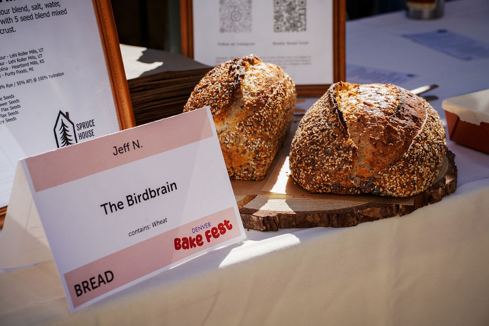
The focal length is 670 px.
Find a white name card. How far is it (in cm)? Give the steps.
Position in the image: (133, 203)
Edges: (47, 238), (223, 164)
Size in the image = sqrt((223 - 47)**2 + (238 - 164)**2) = 191 px
True size ~ 14.6 cm
Distance from the camera = focal length * true size / size in the image = 670 * 14.6 / 191 = 51.2 cm
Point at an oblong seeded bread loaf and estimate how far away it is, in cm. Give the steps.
Position in the image: (368, 142)
Edges: (291, 146), (445, 137)
Size in the image = sqrt((445 - 291)**2 + (146 - 137)**2) = 154 px
True size ~ 13.7 cm
Distance from the camera = focal length * true size / size in the image = 670 * 13.7 / 154 = 59.6 cm
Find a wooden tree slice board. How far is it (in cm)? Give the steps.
Position in the image: (335, 209)
Edges: (242, 219), (455, 189)
Size in the image = sqrt((455 - 242)**2 + (219 - 189)**2) = 215 px
True size ~ 18.8 cm
Distance from the camera = focal length * true size / size in the image = 670 * 18.8 / 215 = 58.6 cm
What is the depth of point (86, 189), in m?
0.492
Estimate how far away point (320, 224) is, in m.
0.577
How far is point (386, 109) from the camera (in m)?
0.593
